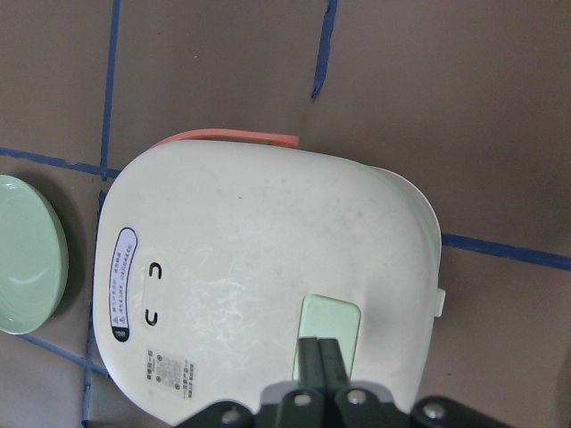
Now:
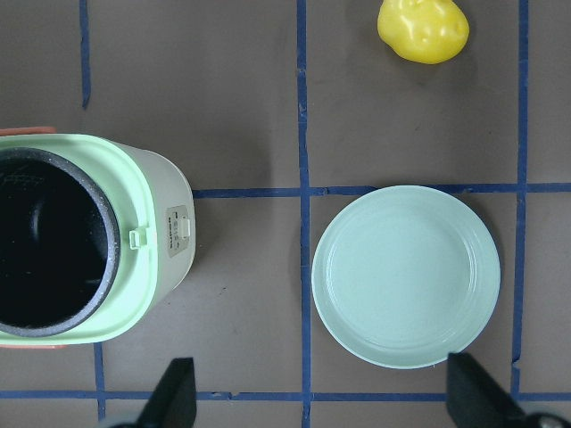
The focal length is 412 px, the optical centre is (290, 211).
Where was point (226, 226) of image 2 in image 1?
[472, 291]
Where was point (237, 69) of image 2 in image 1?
[548, 67]
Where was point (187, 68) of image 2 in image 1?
[466, 59]
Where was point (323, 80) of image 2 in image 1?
out of view
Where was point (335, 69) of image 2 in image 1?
out of view
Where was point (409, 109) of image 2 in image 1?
out of view
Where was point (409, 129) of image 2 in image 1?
out of view
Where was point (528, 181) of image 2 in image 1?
out of view
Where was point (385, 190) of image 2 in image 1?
out of view
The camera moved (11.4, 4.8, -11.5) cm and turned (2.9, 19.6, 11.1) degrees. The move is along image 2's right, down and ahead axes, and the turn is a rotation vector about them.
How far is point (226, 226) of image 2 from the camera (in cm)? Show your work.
In image 1: (472, 291)
Lens distortion: small
Without the rotation = (472, 291) rotated by (-2.9, -19.6, -11.1) degrees = (335, 284)
Parallax in x = 335 - 226 = 109 px
Pixels from centre = 335 - 290 = 45 px
Depth = (focal length · move right - pixels from centre · move ahead) / parallax = (412 · 11.4 - 45 · (-11.5)) / 109 = (4696.8 - (-517.5)) / 109 = 5214.3 / 109 = 47.8 cm
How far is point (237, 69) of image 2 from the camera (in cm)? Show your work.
In image 1: (548, 67)
Lens distortion: small
Without the rotation = (548, 67) rotated by (-2.9, -19.6, -11.1) degrees = (354, 78)
Parallax in x = 354 - 237 = 117 px
Pixels from centre = 354 - 290 = 64 px
Depth = (focal length · move right - pixels from centre · move ahead) / parallax = (412 · 11.4 - 64 · (-11.5)) / 117 = (4696.8 - (-736)) / 117 = 5432.8 / 117 = 46.4 cm
